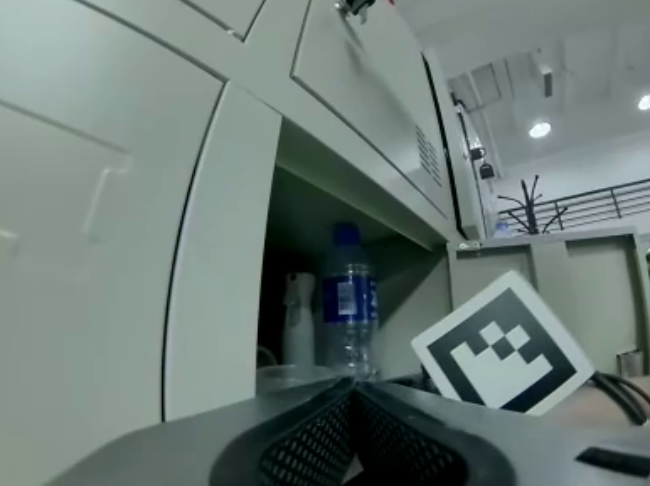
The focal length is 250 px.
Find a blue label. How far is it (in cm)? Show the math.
Pixel: (351, 300)
Endpoints: (324, 298), (376, 298)
Apparent span = 376 - 324 = 52 px
Actual span: about 5.6 cm
Depth = focal length * actual span / apparent span = 250 * 5.6 / 52 = 26.9 cm
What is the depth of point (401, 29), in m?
0.355
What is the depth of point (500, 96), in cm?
351.0
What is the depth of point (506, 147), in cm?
441.7
